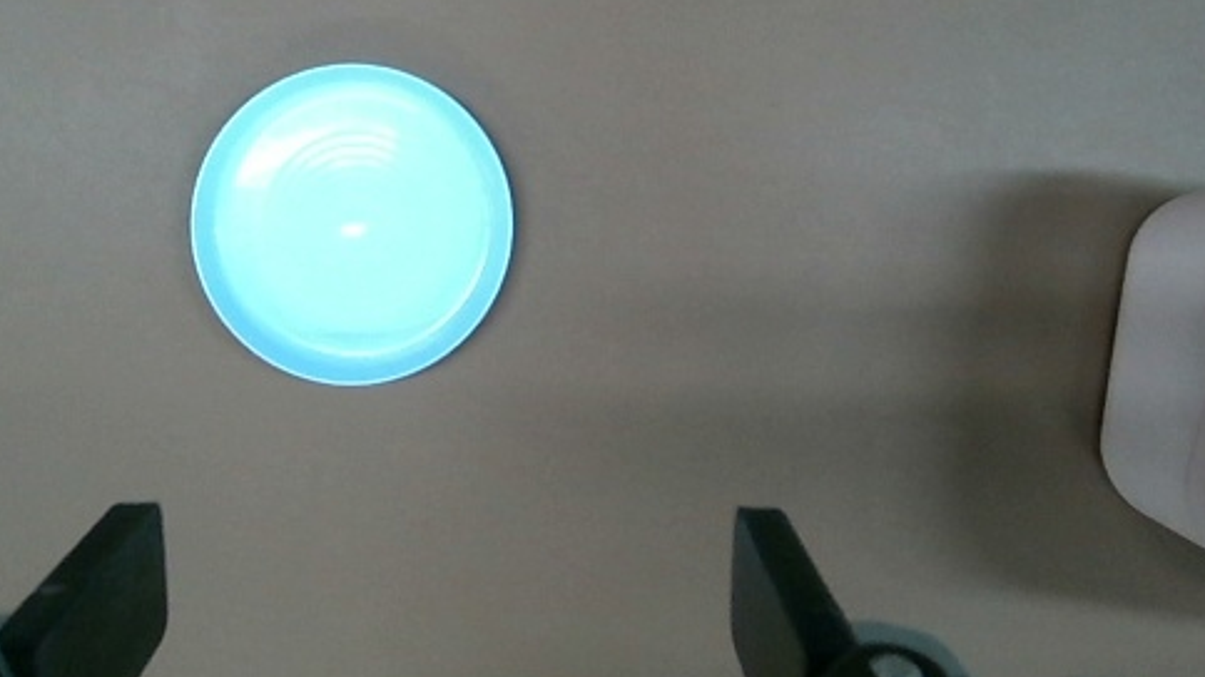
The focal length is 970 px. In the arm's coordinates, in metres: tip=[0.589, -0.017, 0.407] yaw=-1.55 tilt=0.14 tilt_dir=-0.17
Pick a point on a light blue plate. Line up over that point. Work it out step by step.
Light blue plate: pixel (354, 197)
Going straight down, the gripper lands at: (476, 333)
Gap right in the image ≈ -0.070 m
Gap up in the image ≈ 0.081 m
Image right, in the arm's axes = (cos(yaw), sin(yaw)) = (cos(-1.55), sin(-1.55)) = (0.021, -1.000)
Image up, in the arm's axes = (-sin(yaw), cos(yaw)) = (1.000, 0.021)
Move = gap right × image right + gap up × image up = -0.070 × (0.021, -1.000) + 0.081 × (1.000, 0.021) = (0.080, 0.072) m
New position = tip + move = (0.589, -0.017) + (0.080, 0.072) = (0.669, 0.055) m
Distance to move = √(0.080² + 0.072²) = 0.108 m
Lined up before the move (within 0.02 m)? 0.108 ≥ 0.02, so no
